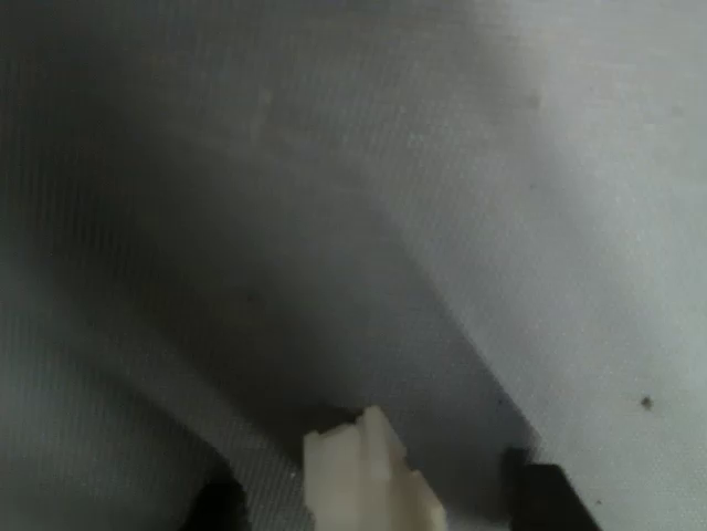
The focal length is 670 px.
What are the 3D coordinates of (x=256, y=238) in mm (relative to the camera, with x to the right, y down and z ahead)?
(-12, -4, 83)

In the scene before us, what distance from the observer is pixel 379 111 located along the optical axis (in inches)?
3.04

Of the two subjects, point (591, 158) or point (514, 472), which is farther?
point (514, 472)

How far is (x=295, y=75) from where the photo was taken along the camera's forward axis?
0.075m

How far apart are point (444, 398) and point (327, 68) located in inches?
1.96

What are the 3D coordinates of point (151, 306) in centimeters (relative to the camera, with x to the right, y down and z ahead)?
(-2.6, 0.5, 8.7)

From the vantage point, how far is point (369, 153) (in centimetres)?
7.9

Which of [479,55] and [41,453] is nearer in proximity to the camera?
[479,55]

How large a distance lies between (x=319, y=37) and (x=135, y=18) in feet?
0.063

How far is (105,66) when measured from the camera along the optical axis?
0.073 m

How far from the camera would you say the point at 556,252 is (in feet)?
0.287

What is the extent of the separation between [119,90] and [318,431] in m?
0.054

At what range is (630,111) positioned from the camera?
0.079 metres

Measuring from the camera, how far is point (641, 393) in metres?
0.100

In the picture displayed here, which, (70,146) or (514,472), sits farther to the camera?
(514,472)

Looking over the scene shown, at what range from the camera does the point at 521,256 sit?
87 millimetres

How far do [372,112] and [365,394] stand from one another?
0.041m

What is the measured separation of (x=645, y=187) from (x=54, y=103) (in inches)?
2.76

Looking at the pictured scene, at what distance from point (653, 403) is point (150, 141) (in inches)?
3.13

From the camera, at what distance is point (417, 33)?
0.241 feet

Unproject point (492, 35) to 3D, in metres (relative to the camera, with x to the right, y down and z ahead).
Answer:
(0.015, -0.025, 0.074)
